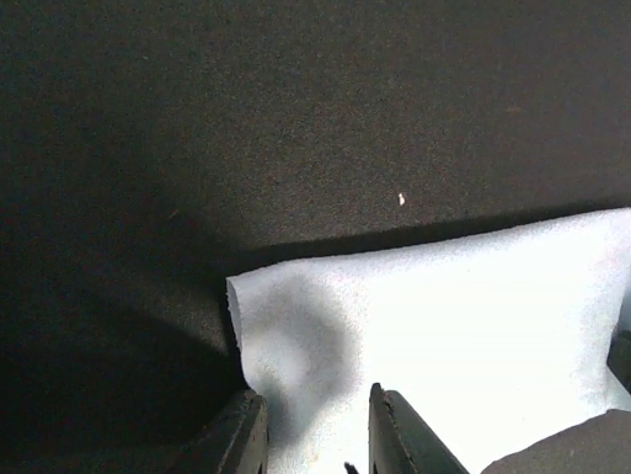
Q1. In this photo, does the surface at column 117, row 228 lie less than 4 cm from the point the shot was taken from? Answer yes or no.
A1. no

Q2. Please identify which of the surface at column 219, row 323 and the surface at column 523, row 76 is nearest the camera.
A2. the surface at column 219, row 323

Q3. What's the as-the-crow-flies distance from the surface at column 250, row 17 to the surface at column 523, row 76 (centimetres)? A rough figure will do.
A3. approximately 7 cm

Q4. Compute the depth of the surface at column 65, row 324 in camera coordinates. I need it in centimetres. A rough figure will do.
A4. approximately 8 cm

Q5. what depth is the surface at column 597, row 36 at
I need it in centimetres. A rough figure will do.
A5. approximately 12 cm

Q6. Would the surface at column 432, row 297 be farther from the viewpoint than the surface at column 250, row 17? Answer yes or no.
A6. yes

